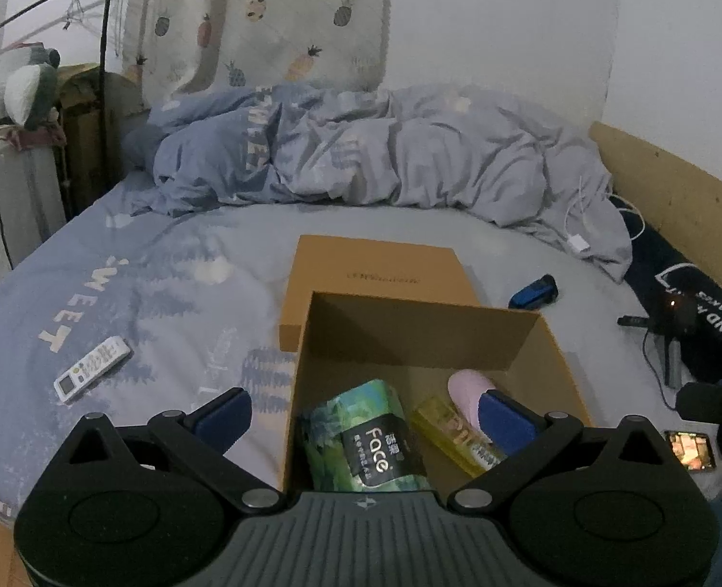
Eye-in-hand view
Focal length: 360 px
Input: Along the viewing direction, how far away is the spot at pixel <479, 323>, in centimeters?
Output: 36.8 centimeters
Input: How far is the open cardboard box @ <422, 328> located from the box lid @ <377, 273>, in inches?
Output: 5.4 inches
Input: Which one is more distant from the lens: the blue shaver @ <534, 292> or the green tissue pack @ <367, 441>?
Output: the blue shaver
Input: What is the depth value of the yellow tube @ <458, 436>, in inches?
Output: 12.1 inches
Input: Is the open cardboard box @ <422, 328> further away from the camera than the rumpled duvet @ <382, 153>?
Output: nope
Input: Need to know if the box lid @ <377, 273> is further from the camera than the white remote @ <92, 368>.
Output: yep
